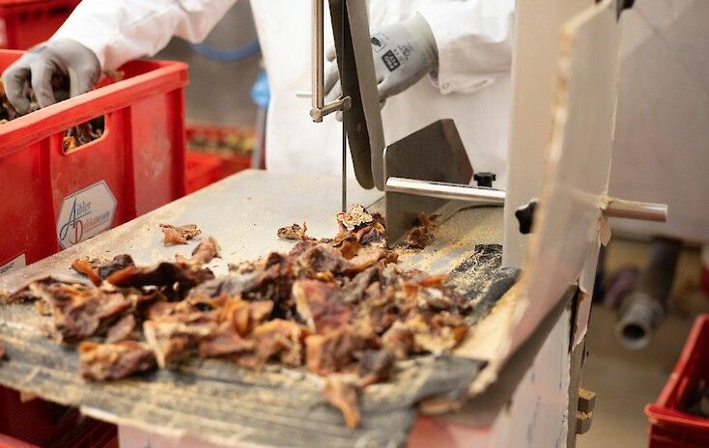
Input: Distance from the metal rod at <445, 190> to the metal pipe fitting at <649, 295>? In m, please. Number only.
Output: 1.15
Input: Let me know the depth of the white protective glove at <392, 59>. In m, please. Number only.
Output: 1.68
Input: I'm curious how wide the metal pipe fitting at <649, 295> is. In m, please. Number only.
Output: 0.07
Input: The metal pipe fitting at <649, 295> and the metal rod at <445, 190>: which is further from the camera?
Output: metal pipe fitting
